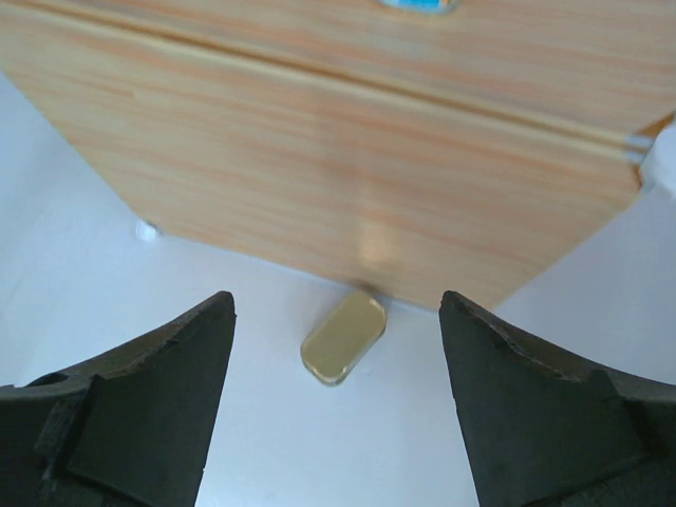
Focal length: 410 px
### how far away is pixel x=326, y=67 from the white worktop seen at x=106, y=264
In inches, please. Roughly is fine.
Straight line: 17 in.

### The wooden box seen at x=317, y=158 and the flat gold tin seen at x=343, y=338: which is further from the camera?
the flat gold tin

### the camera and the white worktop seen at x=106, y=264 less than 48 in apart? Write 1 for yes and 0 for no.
1

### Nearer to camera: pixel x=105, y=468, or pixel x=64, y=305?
Closer: pixel x=105, y=468

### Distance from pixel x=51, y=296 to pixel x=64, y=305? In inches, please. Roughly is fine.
It's about 1 in.

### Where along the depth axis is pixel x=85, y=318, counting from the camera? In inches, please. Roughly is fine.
Roughly 19 in.

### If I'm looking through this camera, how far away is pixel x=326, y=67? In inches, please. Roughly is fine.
Its depth is about 8 in.

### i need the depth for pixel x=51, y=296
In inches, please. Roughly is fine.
It's about 19 in away.

